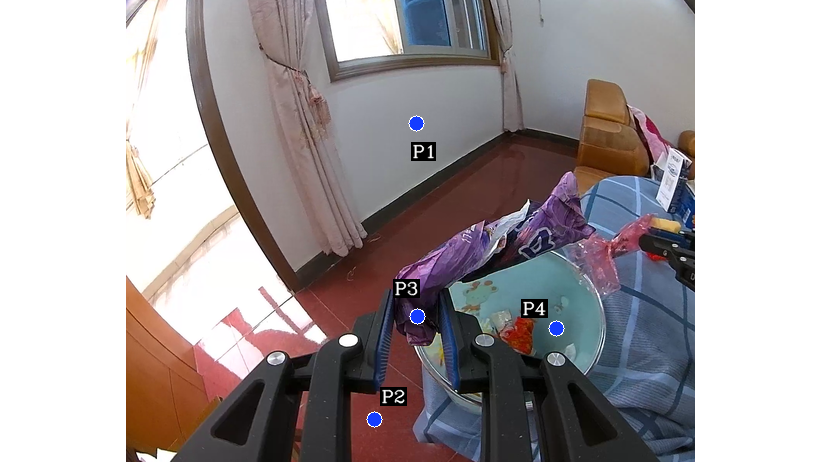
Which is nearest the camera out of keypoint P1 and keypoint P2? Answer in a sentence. The nearer one is keypoint P2.
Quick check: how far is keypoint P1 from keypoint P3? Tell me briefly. Just about 143.5 cm.
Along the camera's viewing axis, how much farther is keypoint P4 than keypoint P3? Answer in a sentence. My estimate is 17.6 cm.
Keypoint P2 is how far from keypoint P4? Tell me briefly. Looks like 67.2 cm.
